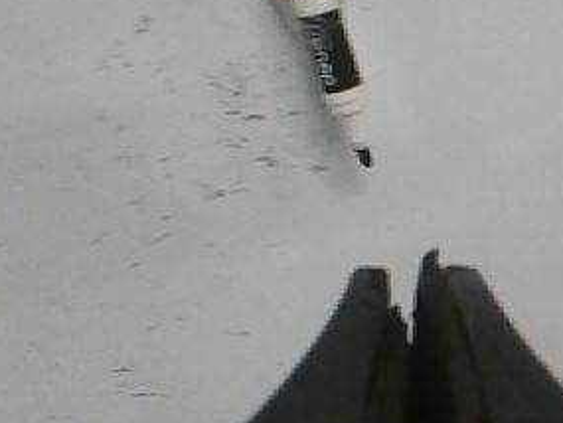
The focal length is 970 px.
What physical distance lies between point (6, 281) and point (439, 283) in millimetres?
296

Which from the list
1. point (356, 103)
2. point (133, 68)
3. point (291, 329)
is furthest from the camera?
point (291, 329)

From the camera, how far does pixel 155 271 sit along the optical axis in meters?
0.382

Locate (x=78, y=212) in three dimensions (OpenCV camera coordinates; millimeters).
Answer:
(-74, 0, 376)

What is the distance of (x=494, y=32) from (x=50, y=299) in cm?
19.5

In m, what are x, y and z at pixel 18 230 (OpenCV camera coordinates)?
(-0.095, 0.006, 0.379)

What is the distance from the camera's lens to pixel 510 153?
361 millimetres

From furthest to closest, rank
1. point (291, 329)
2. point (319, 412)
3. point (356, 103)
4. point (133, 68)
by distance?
point (291, 329) → point (133, 68) → point (356, 103) → point (319, 412)

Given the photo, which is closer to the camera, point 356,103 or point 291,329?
point 356,103

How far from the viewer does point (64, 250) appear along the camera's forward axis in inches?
14.99

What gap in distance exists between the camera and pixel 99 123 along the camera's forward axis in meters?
0.364

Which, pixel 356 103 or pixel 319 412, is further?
pixel 356 103

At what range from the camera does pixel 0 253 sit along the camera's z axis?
382 millimetres

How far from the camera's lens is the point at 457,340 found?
101mm

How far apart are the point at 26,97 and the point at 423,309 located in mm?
272

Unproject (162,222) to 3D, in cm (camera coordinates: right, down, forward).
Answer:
(-4.4, 0.4, 37.5)

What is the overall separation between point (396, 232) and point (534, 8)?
0.100 metres

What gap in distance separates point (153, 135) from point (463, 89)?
115mm

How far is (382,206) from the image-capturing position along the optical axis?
370 millimetres

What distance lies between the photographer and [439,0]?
0.344 meters

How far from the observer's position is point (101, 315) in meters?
0.388

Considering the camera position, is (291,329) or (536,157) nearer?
(536,157)

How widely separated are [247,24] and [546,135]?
11.9cm
